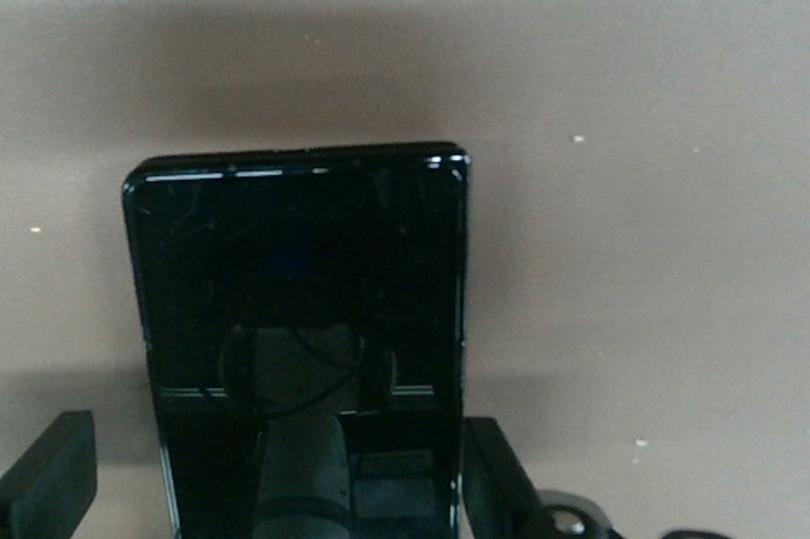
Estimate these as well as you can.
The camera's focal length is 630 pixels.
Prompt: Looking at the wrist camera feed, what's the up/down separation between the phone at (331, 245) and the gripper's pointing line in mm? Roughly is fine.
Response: up by 55

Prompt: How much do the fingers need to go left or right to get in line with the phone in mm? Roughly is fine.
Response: right by 12

